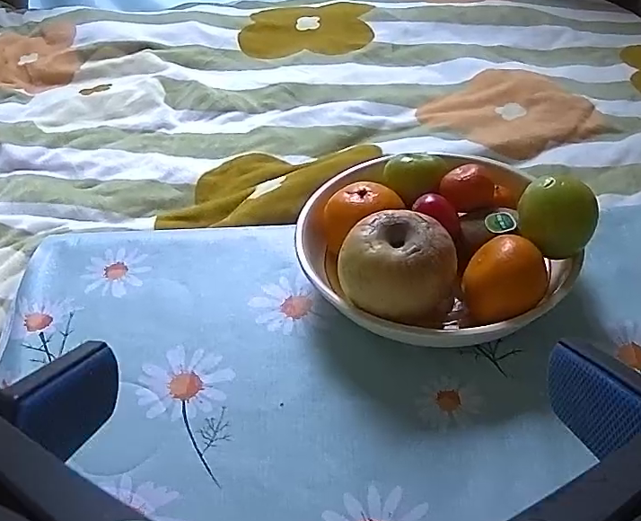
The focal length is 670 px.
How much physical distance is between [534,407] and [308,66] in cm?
89.3

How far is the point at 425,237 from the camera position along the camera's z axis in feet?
1.31

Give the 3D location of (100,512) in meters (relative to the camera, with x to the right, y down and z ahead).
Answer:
(-0.025, 0.029, 0.070)

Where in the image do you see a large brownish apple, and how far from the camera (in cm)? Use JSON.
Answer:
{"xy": [399, 268], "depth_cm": 38.9}

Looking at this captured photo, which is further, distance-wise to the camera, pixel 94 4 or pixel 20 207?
pixel 94 4

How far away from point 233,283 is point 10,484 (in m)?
0.41

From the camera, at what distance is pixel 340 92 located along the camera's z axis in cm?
107.3

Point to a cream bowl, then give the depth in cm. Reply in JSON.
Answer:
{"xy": [388, 330], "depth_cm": 39.4}

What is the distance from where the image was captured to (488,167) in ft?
1.70

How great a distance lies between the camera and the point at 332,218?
1.522 ft

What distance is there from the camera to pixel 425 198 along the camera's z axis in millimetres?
452

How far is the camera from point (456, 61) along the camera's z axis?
3.727 ft

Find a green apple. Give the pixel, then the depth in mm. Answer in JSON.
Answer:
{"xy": [557, 216], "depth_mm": 410}

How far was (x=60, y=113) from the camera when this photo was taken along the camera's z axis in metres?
1.09

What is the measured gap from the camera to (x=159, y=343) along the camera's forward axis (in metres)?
0.44

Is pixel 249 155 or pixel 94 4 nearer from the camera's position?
pixel 249 155

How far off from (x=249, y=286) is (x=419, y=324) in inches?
5.37

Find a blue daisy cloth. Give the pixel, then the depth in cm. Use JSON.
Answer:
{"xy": [253, 405], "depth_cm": 39.9}

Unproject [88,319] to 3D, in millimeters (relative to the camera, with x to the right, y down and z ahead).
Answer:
(-165, 44, 459)

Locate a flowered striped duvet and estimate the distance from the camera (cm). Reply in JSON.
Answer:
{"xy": [163, 101], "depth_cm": 108.7}

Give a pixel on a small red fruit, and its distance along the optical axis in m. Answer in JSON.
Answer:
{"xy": [436, 212], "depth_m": 0.448}

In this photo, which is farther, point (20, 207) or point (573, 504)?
point (20, 207)

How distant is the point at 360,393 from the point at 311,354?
0.147ft
